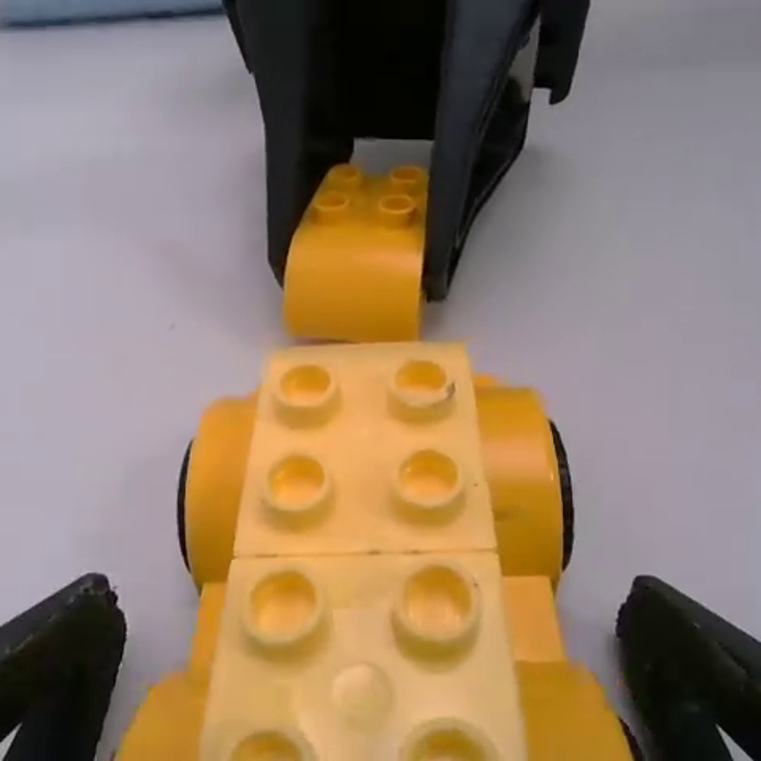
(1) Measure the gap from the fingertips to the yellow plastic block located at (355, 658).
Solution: about 32 mm
